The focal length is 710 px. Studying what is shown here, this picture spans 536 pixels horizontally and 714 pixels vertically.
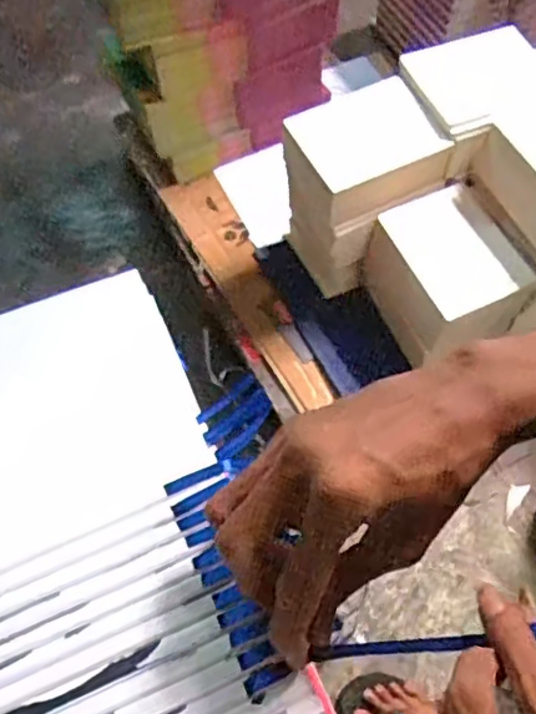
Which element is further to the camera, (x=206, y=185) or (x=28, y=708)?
(x=206, y=185)

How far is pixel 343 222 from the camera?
1.168 metres

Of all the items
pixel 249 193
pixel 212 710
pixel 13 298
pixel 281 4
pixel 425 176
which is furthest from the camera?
pixel 13 298

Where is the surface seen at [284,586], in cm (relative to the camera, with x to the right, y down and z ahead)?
(0.7, 9.6, 29.5)

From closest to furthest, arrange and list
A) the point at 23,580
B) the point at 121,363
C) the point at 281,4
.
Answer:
the point at 23,580
the point at 121,363
the point at 281,4

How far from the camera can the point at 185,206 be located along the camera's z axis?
4.542ft

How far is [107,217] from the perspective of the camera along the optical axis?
159.2cm

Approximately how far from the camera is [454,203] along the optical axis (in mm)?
1139

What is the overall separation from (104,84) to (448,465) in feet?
5.901

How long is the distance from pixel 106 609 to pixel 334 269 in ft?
3.301

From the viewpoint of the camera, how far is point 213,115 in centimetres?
136.5

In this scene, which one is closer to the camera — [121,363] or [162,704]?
[162,704]

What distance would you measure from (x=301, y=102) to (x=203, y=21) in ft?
1.024

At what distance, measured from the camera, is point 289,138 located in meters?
1.156

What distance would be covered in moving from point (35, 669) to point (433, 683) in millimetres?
1001

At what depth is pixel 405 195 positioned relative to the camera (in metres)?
1.145

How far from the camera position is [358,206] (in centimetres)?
115.8

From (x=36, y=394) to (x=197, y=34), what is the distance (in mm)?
966

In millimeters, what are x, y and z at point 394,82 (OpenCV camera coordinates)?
(200, -433, 1120)

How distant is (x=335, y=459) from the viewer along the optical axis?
27.3cm

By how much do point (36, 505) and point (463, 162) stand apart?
34.39 inches

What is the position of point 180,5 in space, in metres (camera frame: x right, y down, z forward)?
(-0.147, -0.586, 1.187)

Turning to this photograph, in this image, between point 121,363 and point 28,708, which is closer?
point 28,708
